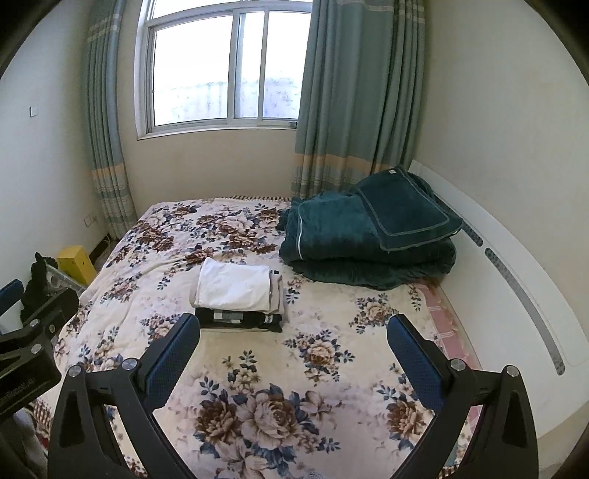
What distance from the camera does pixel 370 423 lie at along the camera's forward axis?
59.9cm

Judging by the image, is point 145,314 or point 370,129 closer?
point 145,314

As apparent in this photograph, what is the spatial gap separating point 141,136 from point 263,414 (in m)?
2.392

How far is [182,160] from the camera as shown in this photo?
1779 millimetres

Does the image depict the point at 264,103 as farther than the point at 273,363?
Yes

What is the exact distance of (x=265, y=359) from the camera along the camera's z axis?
2.645 feet

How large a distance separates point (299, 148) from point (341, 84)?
64.6 cm

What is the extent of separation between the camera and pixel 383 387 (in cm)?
71.9

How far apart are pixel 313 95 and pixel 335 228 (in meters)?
1.120

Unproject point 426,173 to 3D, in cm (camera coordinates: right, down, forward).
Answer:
(79.7, -46.7, 115.9)

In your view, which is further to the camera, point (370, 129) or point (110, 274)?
point (370, 129)

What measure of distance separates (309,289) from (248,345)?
42.3 centimetres

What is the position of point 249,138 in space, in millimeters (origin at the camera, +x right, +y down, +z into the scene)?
(-383, -943, 1725)

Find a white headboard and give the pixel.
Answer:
[515, 276]

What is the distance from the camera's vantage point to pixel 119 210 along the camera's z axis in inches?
72.86

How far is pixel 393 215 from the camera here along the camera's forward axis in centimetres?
103.8

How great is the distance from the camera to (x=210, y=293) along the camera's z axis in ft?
2.697

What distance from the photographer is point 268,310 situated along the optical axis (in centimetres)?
83.5
